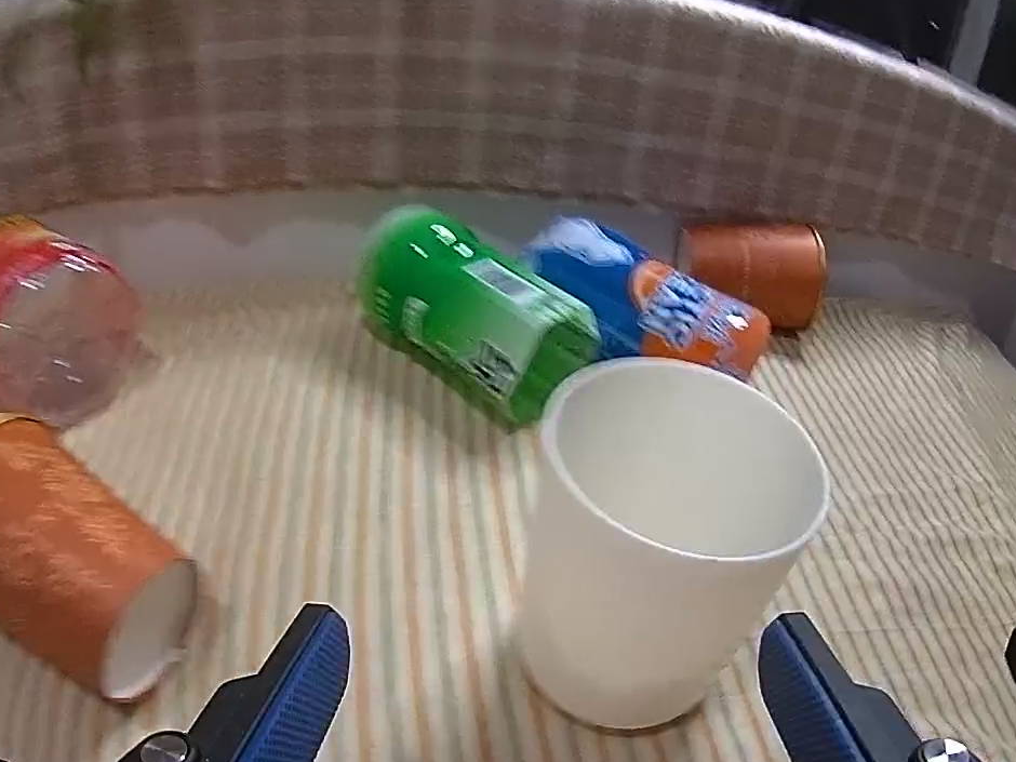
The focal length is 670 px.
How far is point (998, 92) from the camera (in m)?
1.139
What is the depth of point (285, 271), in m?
0.374
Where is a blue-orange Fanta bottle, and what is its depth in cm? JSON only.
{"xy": [654, 309], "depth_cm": 30.3}
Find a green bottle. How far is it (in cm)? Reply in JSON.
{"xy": [480, 330], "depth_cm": 28.5}
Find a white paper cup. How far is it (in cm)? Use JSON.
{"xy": [657, 552], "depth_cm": 13.9}
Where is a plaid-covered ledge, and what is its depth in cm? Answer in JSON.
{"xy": [438, 87], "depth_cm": 31.8}
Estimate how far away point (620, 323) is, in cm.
31.1
